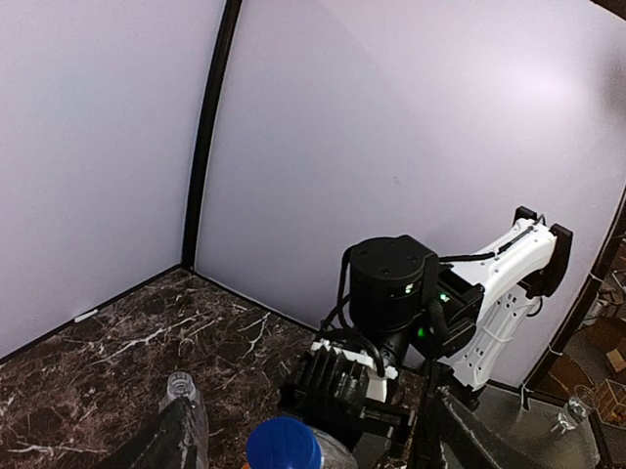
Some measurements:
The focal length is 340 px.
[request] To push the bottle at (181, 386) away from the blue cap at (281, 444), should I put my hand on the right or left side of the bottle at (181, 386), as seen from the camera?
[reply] right
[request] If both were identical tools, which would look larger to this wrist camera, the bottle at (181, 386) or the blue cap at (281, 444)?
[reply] the blue cap
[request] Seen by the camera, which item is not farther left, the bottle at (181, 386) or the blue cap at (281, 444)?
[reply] the blue cap
